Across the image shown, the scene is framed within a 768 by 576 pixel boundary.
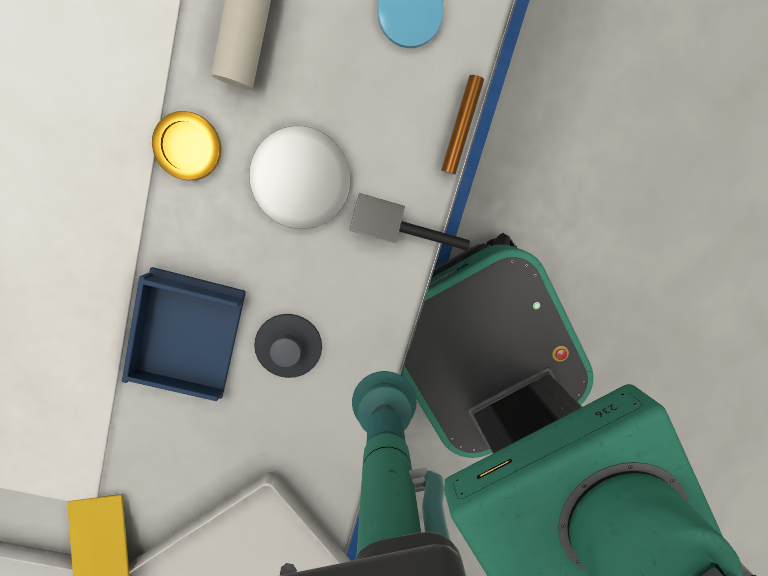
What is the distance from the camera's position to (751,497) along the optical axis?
5.636 ft

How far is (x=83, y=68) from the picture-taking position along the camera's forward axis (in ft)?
1.91

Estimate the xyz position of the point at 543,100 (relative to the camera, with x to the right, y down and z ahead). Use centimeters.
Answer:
(49.5, -58.1, 136.4)

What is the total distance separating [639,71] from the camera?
1358 mm

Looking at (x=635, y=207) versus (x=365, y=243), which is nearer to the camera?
(x=365, y=243)

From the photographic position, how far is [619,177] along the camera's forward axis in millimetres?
1426

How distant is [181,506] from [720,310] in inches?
68.64

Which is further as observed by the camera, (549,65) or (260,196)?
(549,65)

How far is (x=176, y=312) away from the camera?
65.4cm

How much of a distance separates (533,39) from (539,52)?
1.63 inches

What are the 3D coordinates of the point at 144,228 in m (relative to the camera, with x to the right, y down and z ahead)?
(-0.345, -0.086, 0.633)

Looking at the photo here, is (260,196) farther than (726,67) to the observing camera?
No

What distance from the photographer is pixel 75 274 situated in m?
0.64

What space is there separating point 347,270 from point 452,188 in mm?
196

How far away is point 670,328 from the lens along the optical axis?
5.079ft

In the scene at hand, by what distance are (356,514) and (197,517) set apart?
270mm

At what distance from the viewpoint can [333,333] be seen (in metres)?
0.68

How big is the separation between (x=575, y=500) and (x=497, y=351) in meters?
0.70

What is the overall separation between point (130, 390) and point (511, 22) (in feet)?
4.51

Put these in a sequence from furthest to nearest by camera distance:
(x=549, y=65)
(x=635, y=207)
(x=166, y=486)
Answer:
(x=635, y=207), (x=549, y=65), (x=166, y=486)

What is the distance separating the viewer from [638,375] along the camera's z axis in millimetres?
1582

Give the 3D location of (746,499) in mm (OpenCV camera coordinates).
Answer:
(1417, 827, 1719)

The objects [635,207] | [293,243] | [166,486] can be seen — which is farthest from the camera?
[635,207]
